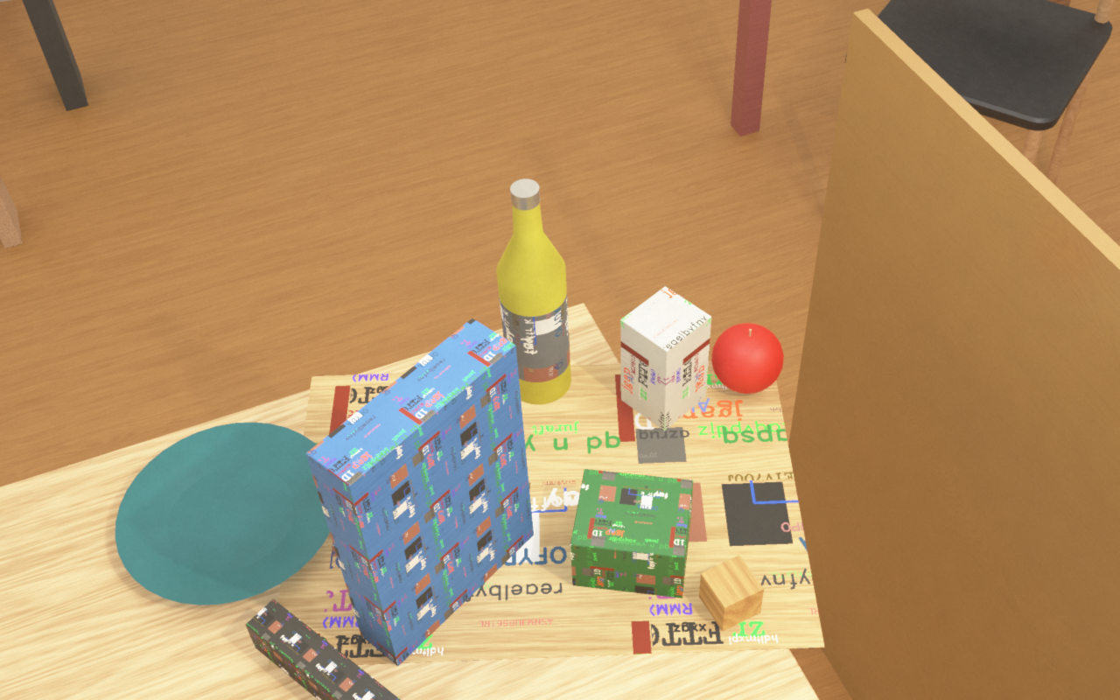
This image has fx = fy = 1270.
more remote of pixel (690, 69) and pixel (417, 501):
pixel (690, 69)
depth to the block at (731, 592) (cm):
127
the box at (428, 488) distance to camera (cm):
115
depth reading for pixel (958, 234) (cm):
140
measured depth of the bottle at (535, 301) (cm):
138
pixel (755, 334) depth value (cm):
146
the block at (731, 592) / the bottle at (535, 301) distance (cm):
37
